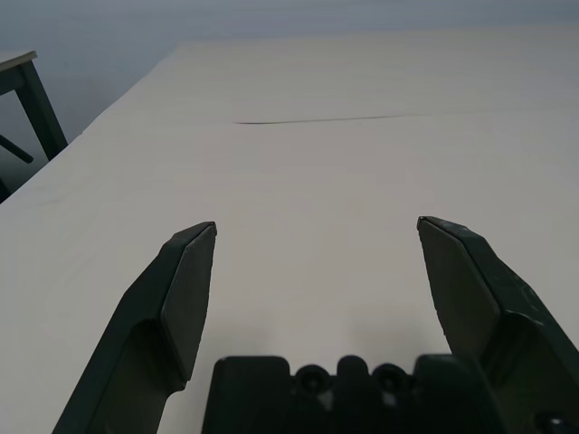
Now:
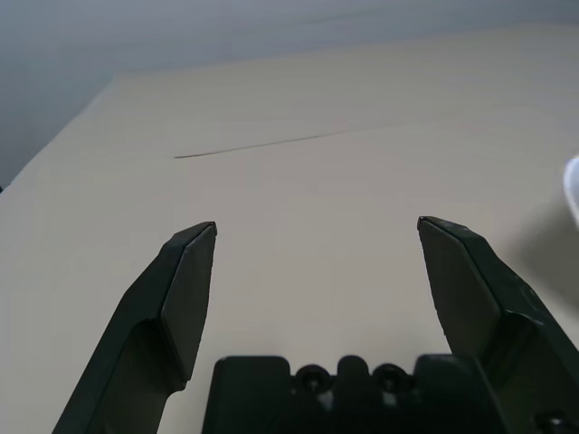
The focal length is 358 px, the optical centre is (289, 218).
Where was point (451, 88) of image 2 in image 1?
[547, 78]
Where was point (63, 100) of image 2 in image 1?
[133, 63]
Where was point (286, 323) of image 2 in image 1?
[365, 303]
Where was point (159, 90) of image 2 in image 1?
[228, 59]
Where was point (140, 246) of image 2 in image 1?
[209, 205]
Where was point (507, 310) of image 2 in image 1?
on the gripper
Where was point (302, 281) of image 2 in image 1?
[382, 262]
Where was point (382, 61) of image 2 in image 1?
[465, 46]
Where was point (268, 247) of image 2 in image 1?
[343, 222]
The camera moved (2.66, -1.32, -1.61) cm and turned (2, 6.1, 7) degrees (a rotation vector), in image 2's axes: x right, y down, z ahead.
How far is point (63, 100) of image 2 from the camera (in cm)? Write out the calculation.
Same point in image 1: (133, 63)
Lens distortion: small
With the camera's turn undone = (133, 63) rotated by (-2, -6.1, -7) degrees = (70, 93)
Shift in x = 70 - 63 = 7 px, too small to triangulate
Depth ≈ 82.0 cm
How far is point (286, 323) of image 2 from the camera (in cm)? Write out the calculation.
Same point in image 1: (365, 303)
Lens distortion: small
With the camera's turn undone = (365, 303) rotated by (-2, -6.1, -7) degrees = (337, 307)
Shift in x = 337 - 286 = 51 px
Pixels from centre = 337 - 289 = 48 px
Depth = (focal length × move right - pixels from centre × move ahead) / shift = (358 × 2.66 - 48 × (-1.61)) / 51 = (952.28 - (-77.28)) / 51 = 1029.56 / 51 = 20.2 cm
